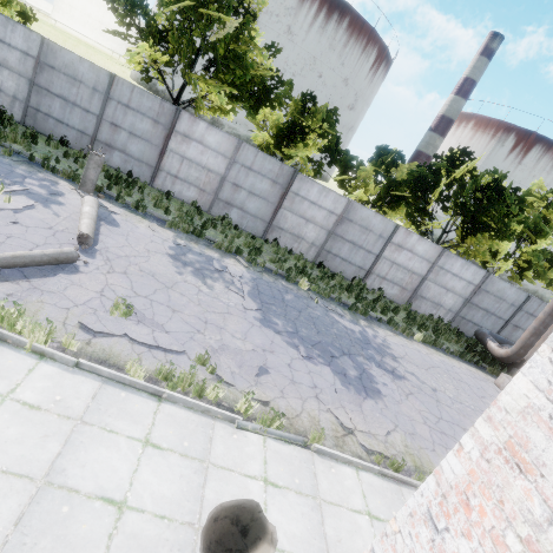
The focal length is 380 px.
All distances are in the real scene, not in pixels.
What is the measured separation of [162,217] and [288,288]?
5.53 metres

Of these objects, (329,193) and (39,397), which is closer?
(39,397)

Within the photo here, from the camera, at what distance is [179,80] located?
7388cm

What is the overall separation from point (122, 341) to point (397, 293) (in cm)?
1602

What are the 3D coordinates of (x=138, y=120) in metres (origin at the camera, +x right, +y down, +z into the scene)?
(-6.02, -6.81, 16.48)

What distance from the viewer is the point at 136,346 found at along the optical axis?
24.6 feet

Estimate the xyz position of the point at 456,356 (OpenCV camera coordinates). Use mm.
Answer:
(8246, 3652, 17193)

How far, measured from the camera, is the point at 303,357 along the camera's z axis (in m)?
10.3

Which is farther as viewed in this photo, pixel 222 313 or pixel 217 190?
pixel 217 190

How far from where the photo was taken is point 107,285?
8842 mm

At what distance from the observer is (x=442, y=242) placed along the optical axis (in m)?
23.8

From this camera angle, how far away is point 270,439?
7.00 m

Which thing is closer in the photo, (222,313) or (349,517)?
(349,517)

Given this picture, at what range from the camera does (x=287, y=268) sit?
16650mm

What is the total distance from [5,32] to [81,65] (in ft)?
10.1

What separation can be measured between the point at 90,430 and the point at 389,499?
17.8 feet

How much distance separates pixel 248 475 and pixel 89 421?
257 cm

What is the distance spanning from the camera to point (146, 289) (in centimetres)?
952

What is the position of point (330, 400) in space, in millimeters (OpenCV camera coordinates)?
(1300, 2961, 9059)

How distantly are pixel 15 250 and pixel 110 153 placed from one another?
33.3 ft

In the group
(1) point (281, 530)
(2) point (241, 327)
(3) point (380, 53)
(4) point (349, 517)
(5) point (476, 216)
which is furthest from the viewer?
(3) point (380, 53)

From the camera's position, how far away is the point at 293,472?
6.56 metres

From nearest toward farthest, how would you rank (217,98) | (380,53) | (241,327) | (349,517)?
1. (349,517)
2. (241,327)
3. (217,98)
4. (380,53)
